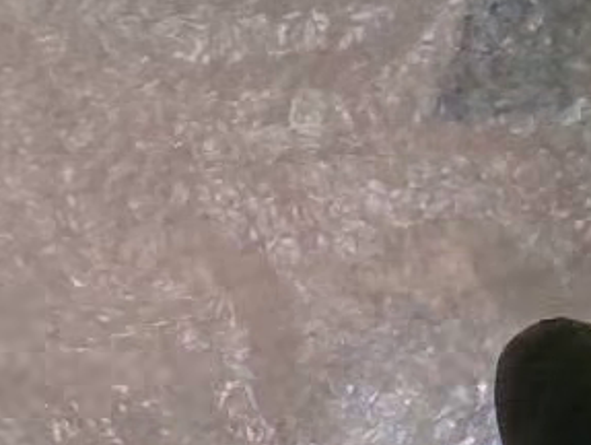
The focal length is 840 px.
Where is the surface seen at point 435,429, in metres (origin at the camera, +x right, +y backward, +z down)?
(0.041, -0.249, 0.061)

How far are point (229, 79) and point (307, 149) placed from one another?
0.03 m

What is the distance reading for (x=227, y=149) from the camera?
0.20m

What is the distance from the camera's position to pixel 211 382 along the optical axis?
0.22 meters

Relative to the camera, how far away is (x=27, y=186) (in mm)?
181

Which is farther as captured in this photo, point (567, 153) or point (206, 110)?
point (567, 153)

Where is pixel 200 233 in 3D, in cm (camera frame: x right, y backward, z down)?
(-2.4, -20.4, 0.3)

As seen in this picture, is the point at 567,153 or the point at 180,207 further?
the point at 567,153

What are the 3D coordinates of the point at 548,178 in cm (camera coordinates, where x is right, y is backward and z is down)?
(7.0, -24.6, -1.2)

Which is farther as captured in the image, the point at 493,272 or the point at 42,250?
the point at 493,272

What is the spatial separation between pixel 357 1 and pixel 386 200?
5.3 centimetres

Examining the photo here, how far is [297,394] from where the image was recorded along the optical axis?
0.758 feet

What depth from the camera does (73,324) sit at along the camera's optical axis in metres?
0.20

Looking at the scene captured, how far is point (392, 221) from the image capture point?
229mm

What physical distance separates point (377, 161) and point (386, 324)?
1.85 inches

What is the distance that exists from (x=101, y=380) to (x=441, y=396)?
0.10 m

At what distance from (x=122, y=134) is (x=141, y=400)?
7.1 centimetres

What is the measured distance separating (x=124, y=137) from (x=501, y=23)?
9.6 centimetres

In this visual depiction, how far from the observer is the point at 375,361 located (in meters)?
0.24

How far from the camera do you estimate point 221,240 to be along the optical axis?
0.21 m

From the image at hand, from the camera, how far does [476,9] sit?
21.1cm
